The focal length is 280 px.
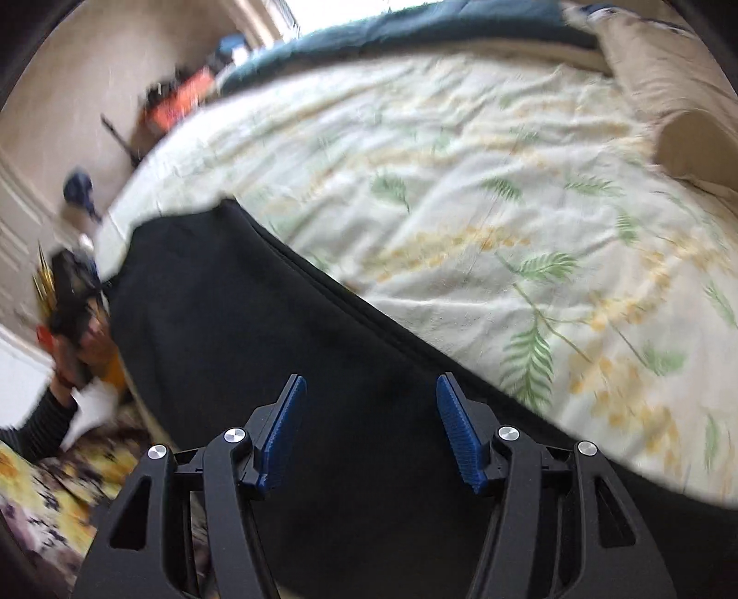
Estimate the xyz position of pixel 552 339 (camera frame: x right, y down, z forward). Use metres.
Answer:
(0.099, 0.016, 0.134)

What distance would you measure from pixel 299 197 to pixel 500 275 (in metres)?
0.207

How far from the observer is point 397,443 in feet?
0.438

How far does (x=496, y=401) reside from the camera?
0.130 m

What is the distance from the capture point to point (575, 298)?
138 millimetres

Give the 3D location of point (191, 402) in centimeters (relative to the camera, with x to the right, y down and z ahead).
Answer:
(-14.5, 7.4, 18.5)

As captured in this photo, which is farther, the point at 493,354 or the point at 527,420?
the point at 493,354

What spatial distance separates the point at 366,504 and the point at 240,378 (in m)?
0.118

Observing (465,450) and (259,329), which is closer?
(465,450)

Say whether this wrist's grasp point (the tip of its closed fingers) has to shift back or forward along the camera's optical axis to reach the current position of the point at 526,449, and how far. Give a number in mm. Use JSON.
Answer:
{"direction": "back", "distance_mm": 62}

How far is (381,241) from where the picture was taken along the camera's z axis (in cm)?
20.7

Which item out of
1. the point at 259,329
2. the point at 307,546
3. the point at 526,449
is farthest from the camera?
the point at 259,329

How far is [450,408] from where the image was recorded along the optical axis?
0.105 metres

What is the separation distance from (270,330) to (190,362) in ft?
0.295

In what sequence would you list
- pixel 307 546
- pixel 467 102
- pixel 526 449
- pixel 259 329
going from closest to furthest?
pixel 526 449 → pixel 307 546 → pixel 259 329 → pixel 467 102

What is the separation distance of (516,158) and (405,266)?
152 mm

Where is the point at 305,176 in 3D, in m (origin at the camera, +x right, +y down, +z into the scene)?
(-0.075, -0.148, 0.285)

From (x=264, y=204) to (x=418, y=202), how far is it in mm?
176

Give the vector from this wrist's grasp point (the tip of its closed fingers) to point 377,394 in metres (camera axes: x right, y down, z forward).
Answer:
(0.001, 0.009, 0.019)

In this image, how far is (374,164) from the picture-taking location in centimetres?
25.8

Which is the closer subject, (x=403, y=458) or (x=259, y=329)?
(x=403, y=458)

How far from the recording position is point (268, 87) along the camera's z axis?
2.100 feet

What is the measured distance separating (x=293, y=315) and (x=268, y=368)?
40 millimetres

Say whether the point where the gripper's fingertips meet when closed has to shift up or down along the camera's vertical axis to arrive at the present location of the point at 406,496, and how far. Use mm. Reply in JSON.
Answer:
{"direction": "down", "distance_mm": 57}

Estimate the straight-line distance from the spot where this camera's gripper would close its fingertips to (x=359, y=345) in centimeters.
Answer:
3.9

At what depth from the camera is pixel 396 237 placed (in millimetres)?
204

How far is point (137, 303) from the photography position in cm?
28.7
